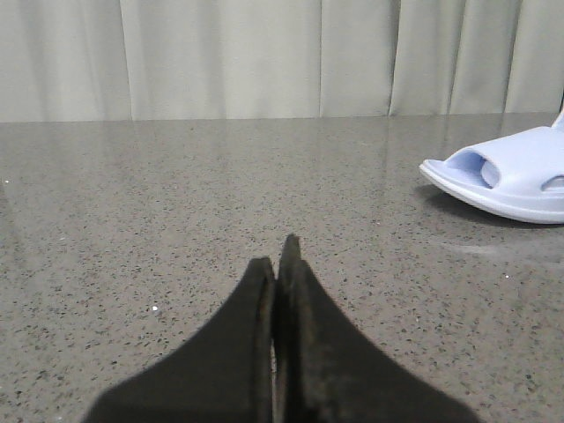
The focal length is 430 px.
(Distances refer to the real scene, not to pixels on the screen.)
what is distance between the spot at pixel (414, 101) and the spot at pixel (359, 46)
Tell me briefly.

About 13.3 cm, straight-line.

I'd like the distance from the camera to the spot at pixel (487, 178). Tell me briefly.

38.6 cm.

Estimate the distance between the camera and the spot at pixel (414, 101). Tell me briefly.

That's 72.8 cm.

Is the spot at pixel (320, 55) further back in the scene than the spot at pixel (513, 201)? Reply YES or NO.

YES

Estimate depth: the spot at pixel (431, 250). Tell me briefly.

Approximately 31.9 cm.

